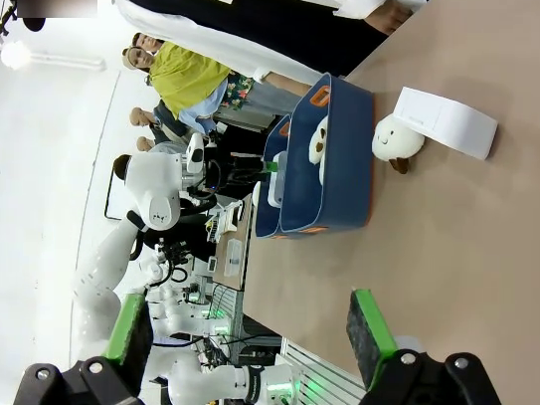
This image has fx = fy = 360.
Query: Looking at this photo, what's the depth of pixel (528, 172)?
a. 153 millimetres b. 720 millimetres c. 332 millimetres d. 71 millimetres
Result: c. 332 millimetres
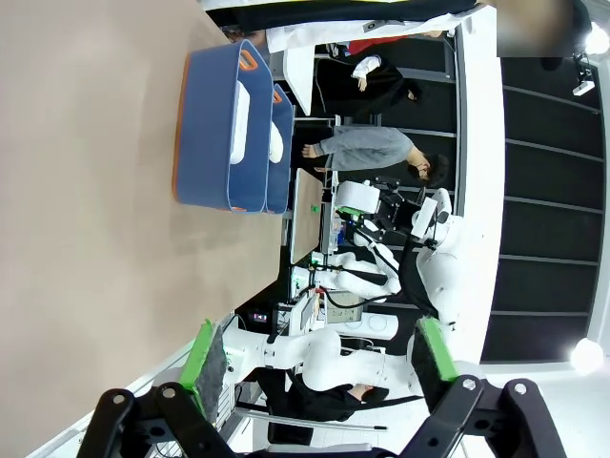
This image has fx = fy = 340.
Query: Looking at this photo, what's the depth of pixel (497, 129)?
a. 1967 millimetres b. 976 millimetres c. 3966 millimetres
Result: c. 3966 millimetres
